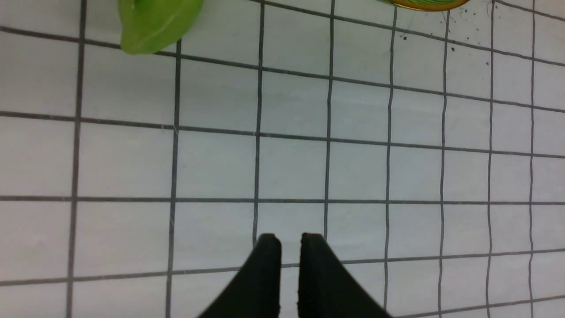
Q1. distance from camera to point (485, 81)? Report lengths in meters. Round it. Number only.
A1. 0.31

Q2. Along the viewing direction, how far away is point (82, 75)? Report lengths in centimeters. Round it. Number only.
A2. 20

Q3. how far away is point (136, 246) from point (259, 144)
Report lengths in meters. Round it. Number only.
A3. 0.09

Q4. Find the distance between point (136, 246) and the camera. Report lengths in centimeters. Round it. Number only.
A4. 21

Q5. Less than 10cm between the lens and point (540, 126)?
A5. nope

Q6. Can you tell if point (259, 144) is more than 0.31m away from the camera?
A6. nope

